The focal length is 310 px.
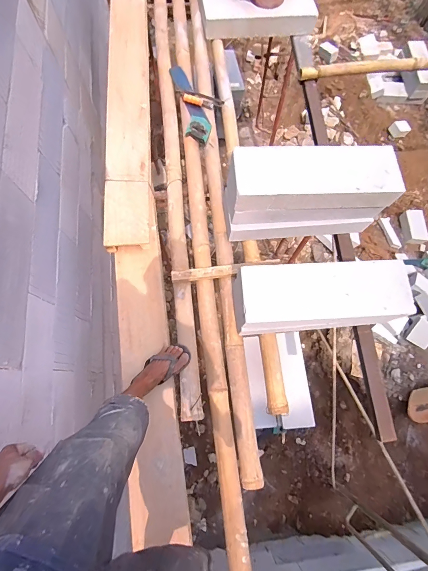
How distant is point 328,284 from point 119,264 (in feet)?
2.600

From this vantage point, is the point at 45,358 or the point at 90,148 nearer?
the point at 45,358

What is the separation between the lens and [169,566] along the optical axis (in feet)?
1.989

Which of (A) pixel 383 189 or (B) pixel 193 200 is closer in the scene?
(A) pixel 383 189

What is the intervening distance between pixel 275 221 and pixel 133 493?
104.4cm

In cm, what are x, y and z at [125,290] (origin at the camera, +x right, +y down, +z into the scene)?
(-33.5, 2.1, 117.7)

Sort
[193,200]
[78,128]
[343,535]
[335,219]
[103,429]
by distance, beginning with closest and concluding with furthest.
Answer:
[103,429] < [335,219] < [193,200] < [78,128] < [343,535]

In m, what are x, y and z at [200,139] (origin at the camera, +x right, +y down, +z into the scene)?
(-0.059, -0.654, 1.384)

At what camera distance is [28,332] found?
100.1 centimetres

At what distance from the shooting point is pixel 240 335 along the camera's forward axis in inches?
43.38

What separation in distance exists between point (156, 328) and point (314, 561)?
1.916 meters

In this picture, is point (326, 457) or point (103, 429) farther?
point (326, 457)

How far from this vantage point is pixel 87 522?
0.485m

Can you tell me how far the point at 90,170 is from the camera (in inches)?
68.31

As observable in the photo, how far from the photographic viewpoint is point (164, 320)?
1199 mm

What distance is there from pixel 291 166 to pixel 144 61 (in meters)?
0.902

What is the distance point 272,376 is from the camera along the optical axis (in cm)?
113.3

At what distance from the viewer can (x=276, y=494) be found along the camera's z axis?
7.758ft

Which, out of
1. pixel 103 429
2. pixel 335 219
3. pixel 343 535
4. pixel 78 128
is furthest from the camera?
pixel 343 535

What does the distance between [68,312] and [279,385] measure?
35.93 inches

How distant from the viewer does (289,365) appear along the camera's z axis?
1.957 meters

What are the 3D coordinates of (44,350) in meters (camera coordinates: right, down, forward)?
(-0.597, 0.229, 1.088)

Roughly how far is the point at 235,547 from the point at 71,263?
4.003ft
